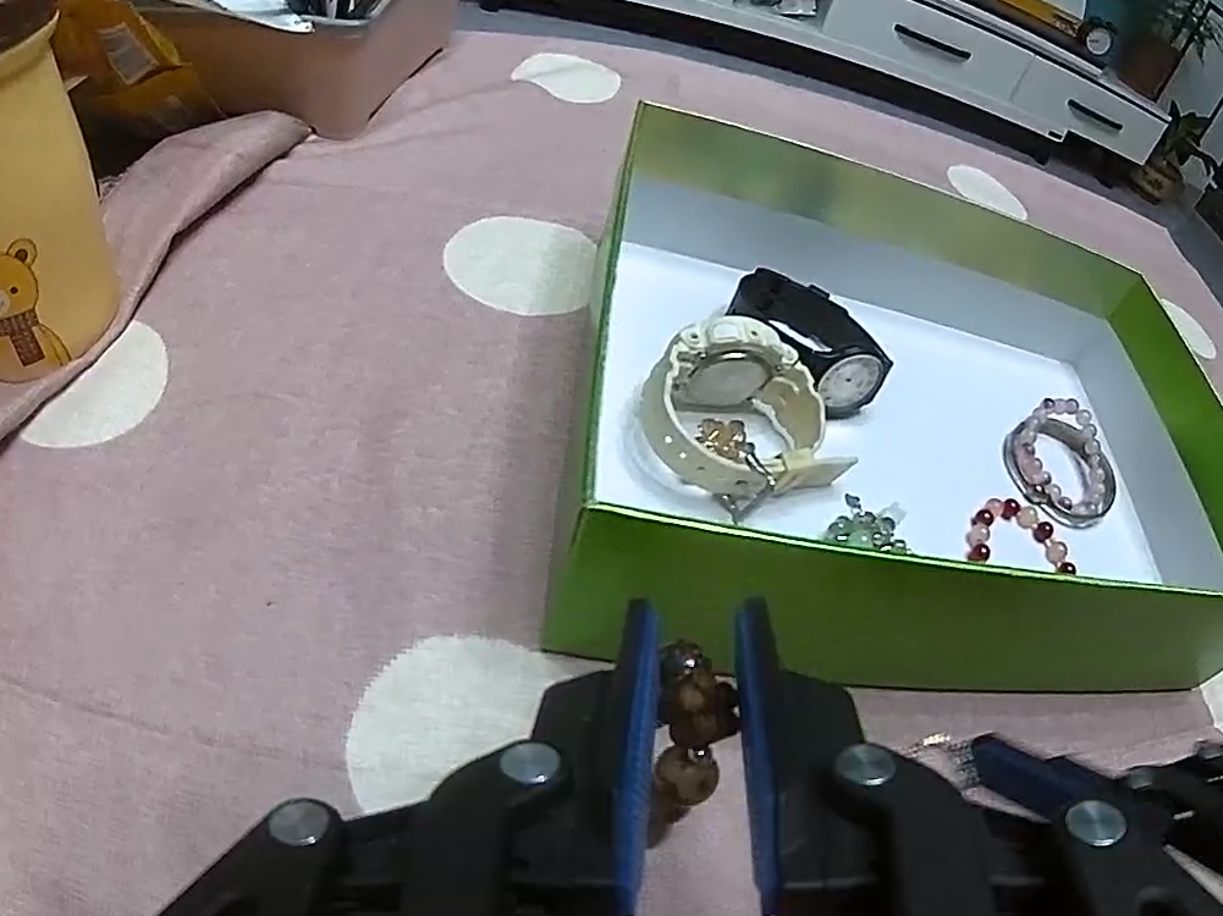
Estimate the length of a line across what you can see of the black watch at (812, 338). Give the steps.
Actual size ≈ 7.3 cm
Edge pixels: (749, 274), (873, 399)
Size in the image = sqrt((873 - 749)^2 + (399 - 274)^2) = 176 px
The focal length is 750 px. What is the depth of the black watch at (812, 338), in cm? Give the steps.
Depth = focal length * actual size / size in the image = 750 * 7.3 / 176 = 31.1 cm
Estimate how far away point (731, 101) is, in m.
0.47
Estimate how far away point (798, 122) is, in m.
0.48
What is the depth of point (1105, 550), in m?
0.30
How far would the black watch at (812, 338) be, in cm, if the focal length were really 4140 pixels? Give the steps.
Depth = focal length * actual size / size in the image = 4140 * 7.3 / 176 = 171.7 cm
